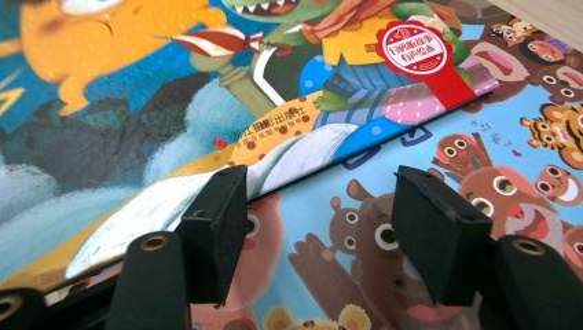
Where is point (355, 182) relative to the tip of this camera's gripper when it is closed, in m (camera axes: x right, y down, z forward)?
(0.016, 0.000, 0.004)

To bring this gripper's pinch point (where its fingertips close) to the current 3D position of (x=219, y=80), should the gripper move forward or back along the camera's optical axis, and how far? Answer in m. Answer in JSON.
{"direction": "forward", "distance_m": 0.019}

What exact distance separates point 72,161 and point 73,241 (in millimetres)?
30

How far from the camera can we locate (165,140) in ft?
0.355

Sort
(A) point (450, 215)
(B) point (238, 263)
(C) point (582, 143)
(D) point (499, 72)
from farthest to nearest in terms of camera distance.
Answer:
(D) point (499, 72), (C) point (582, 143), (B) point (238, 263), (A) point (450, 215)

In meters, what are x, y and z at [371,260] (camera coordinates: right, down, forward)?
(0.027, 0.033, 0.101)

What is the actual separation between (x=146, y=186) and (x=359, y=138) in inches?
3.10

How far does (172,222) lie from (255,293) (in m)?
0.035

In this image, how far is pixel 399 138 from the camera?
0.418 ft

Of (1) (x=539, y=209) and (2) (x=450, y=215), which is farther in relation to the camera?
(1) (x=539, y=209)

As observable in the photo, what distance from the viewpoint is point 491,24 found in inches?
6.66

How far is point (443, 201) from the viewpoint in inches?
2.72

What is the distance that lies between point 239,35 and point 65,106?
85 mm

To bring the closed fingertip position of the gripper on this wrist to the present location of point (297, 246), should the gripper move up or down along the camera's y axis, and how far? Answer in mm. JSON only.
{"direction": "down", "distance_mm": 22}

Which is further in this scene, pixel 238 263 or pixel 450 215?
pixel 238 263

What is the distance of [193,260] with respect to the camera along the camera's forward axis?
6.5 cm

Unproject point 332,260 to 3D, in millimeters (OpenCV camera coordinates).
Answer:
(14, 32, 101)

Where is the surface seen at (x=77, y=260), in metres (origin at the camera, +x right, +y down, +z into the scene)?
(-0.062, 0.028, 0.086)

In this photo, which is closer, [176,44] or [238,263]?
[238,263]

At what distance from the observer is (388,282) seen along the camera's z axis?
0.097 meters

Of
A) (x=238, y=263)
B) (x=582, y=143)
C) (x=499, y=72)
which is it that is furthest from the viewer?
(x=499, y=72)

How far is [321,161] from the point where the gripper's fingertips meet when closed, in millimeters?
9

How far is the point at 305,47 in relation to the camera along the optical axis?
0.147 metres

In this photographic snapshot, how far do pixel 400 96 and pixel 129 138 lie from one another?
0.107m

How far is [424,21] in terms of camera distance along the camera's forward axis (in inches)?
6.29

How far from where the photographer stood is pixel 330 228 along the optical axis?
107 millimetres

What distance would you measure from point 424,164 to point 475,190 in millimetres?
21
